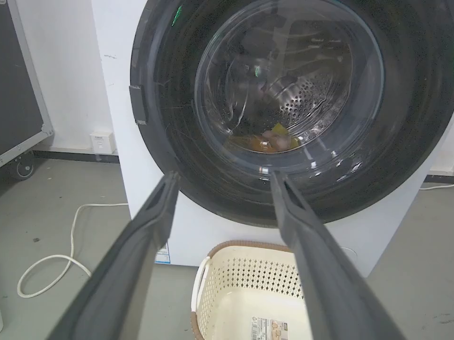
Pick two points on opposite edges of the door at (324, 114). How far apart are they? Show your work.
Real size ≈ 49.1 cm
Endpoints: (134, 114), (452, 114)
Size in the image = 452 - 134 = 318 px
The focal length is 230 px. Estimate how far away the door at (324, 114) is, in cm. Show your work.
Distance from the camera = focal length * real size / size in the image = 230 * 49.1 / 318 = 35.5 cm
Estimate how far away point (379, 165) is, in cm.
39.5
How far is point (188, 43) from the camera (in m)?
0.350
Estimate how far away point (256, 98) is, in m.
0.431
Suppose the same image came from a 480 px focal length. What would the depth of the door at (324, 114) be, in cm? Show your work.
Distance from the camera = focal length * real size / size in the image = 480 * 49.1 / 318 = 74.1 cm
